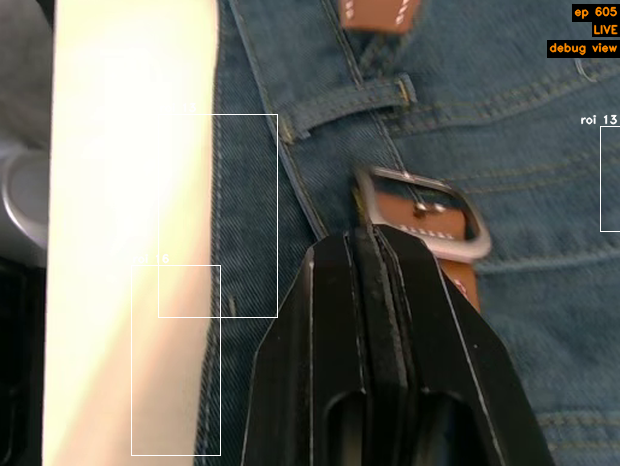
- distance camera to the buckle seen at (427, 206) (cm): 11.0
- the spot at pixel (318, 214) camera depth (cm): 12.0
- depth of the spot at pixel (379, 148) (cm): 12.8
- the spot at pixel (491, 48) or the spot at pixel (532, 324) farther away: spot at pixel (491, 48)
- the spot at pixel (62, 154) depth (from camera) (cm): 21.7
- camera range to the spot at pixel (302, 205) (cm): 12.2
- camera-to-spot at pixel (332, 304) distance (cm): 6.6
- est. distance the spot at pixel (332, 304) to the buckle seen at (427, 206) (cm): 5.3
